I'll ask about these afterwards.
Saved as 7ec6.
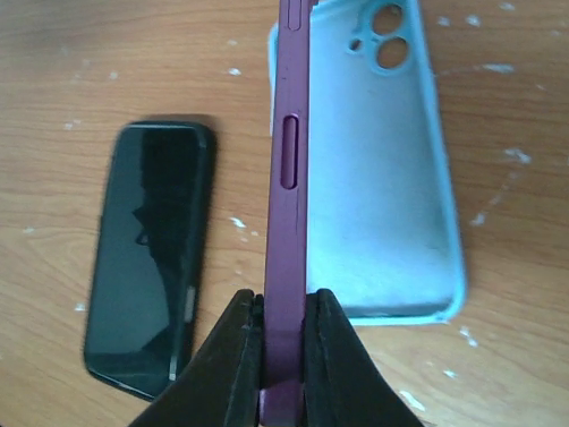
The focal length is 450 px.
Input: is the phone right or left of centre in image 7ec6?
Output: Left.
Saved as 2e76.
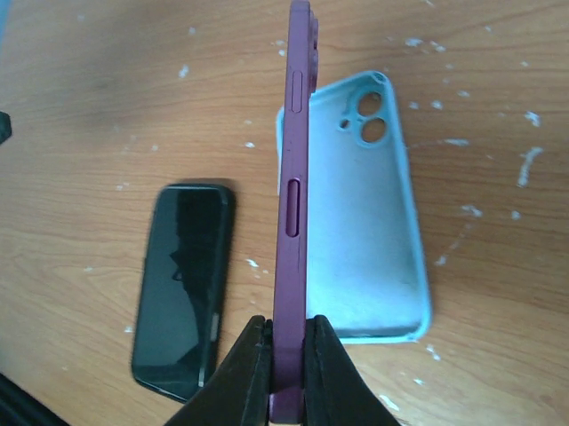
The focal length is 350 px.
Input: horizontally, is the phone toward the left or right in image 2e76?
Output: Left.
